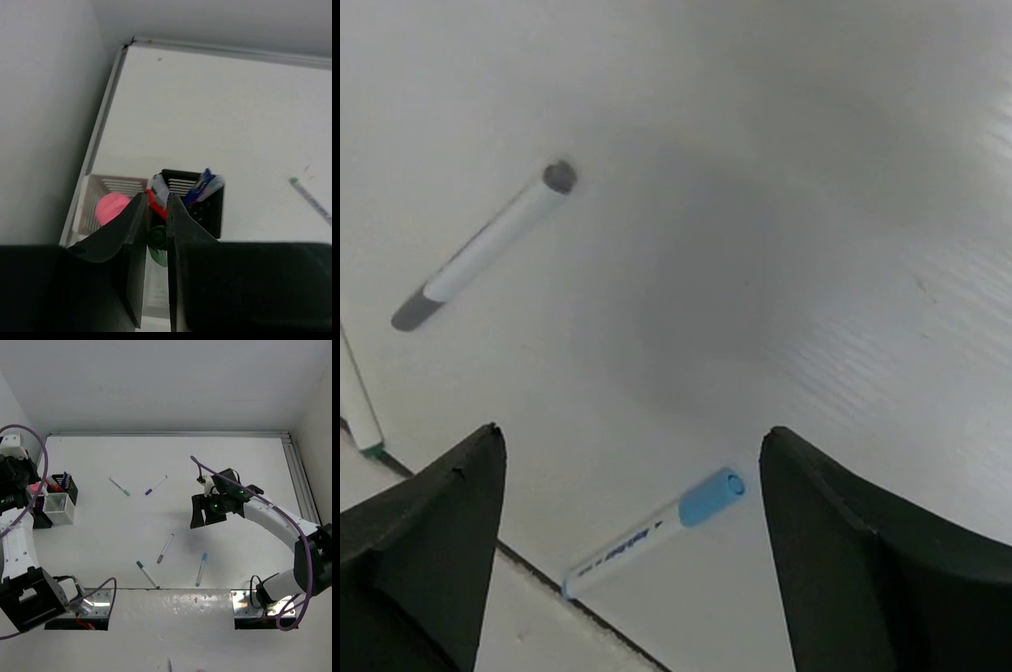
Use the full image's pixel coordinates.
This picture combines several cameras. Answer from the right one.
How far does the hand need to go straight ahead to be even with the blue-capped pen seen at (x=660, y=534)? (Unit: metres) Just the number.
0.04
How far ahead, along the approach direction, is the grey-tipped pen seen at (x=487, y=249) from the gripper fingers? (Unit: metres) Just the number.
0.12
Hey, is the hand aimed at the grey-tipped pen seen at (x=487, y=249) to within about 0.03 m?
No.
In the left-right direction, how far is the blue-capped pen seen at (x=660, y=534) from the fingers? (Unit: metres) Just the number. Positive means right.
0.01
